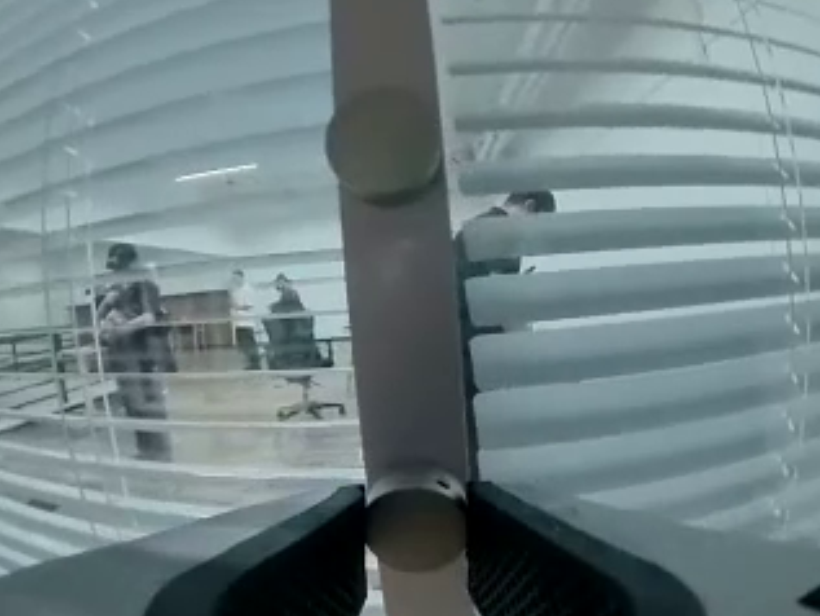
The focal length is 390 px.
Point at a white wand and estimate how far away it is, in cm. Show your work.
Location: (384, 29)
Endpoints: (347, 288), (456, 277)
Size in pixels = √((456 − 347)² + (288 − 277)²) = 110 px
Real size ≈ 2.7 cm
Distance from the camera = focal length × real size / size in pixels = 390 × 2.7 / 110 = 9.6 cm
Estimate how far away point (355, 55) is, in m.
0.09
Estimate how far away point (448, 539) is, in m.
0.09
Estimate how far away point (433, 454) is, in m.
0.10
